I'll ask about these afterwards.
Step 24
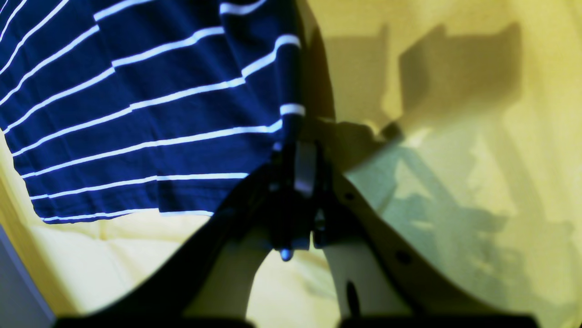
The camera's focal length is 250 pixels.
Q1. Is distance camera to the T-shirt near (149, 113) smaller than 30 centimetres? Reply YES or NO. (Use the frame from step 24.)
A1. YES

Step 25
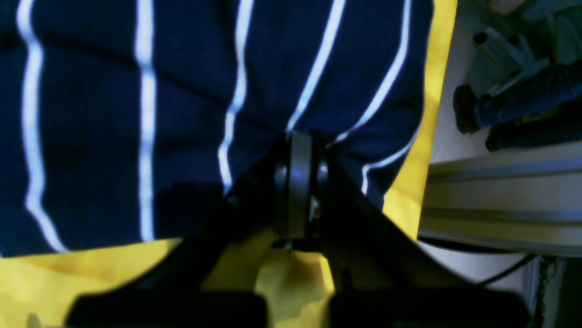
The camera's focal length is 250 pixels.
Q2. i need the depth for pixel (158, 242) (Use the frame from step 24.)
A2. It's roughly 23.3 centimetres from the lens.

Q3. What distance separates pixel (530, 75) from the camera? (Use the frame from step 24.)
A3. It's 9.7 centimetres away.

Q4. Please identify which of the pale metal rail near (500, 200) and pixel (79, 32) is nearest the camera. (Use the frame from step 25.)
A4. Pixel (79, 32) is closest.

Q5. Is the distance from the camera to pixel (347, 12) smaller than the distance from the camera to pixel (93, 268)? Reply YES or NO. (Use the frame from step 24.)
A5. YES

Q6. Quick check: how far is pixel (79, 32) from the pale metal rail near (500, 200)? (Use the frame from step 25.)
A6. I get 24.5 centimetres.

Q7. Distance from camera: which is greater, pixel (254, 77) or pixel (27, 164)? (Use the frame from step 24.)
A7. Pixel (27, 164) is the farther one.

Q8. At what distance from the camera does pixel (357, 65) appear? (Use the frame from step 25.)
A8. Somewhere near 11.6 centimetres.

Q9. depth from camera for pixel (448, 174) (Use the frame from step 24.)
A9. Maybe 12.3 centimetres.

